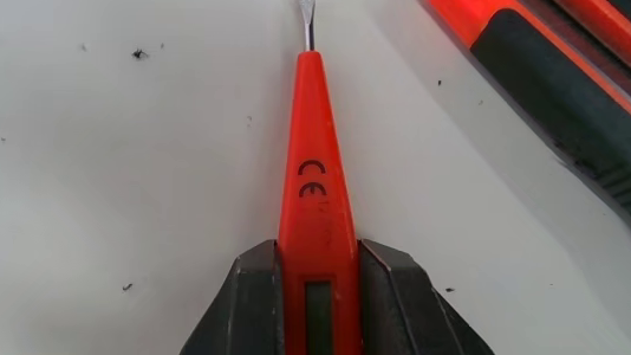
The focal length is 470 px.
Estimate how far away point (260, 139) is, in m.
0.103
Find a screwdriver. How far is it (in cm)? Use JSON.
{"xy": [318, 249], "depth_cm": 9.0}
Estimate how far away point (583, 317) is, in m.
0.099
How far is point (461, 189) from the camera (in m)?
0.103
